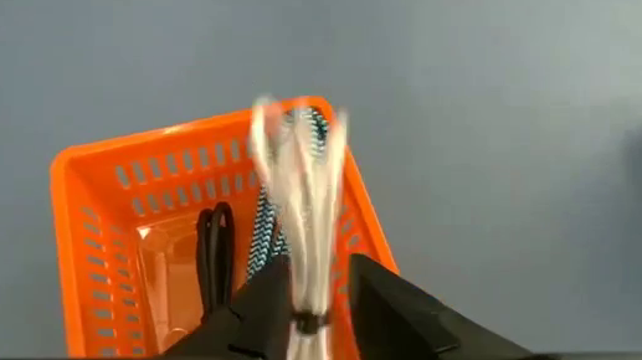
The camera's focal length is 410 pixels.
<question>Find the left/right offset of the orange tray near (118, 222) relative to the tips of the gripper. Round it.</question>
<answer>8 centimeters left</answer>
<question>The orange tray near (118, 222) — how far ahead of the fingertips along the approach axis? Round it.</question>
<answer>7 centimeters</answer>
